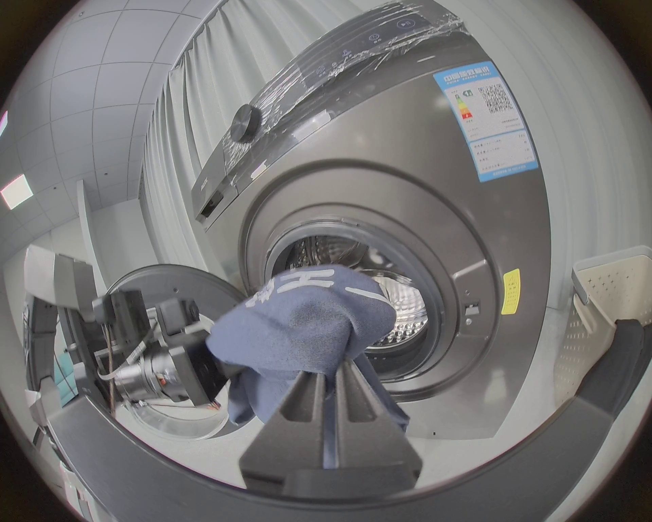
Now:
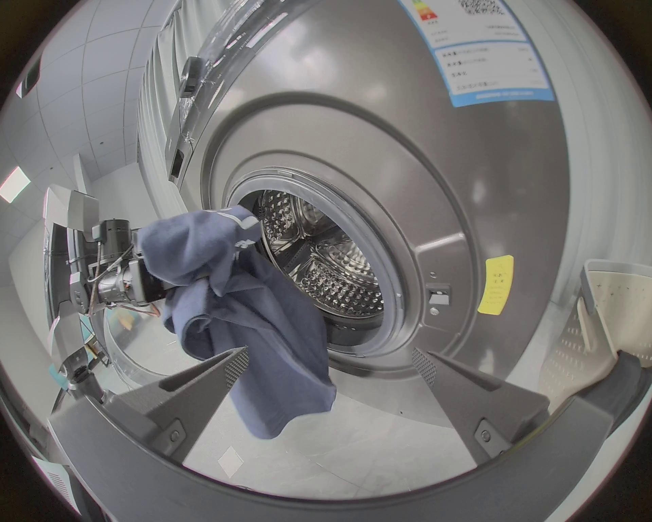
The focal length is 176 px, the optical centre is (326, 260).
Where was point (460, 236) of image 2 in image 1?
[484, 262]
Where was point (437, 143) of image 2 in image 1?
[468, 203]
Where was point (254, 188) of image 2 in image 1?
[311, 233]
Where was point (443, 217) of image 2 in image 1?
[472, 250]
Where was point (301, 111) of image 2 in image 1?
[367, 175]
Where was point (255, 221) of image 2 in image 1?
moved
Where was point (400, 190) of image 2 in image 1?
[443, 235]
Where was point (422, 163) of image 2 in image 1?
[458, 216]
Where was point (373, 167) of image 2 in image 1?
[423, 219]
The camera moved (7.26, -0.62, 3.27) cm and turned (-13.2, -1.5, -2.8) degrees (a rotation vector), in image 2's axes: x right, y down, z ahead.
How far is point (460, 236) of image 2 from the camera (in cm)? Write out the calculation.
Match in image 1: (484, 262)
Lens distortion: too large to triangulate
Depth by eye ≈ 10.2 cm
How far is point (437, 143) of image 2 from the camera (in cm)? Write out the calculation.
Match in image 1: (468, 203)
Lens distortion: too large to triangulate
Depth by eye ≈ 8.0 cm
